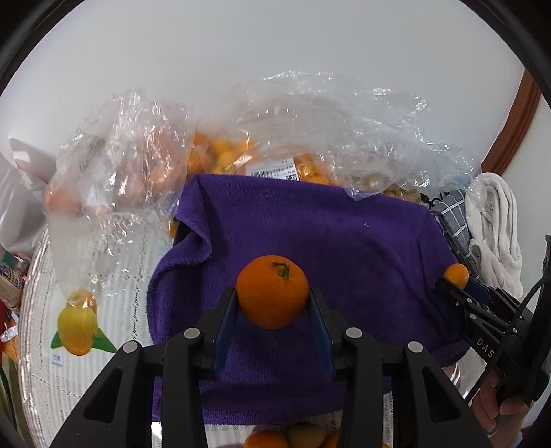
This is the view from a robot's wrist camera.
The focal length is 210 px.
Edge to edge, the round orange at x=272, y=286 spans 39 millimetres.
By my estimate, the round orange at x=272, y=286 is 102 millimetres from the camera.
The purple towel at x=375, y=255 sits 223 millimetres from the camera.
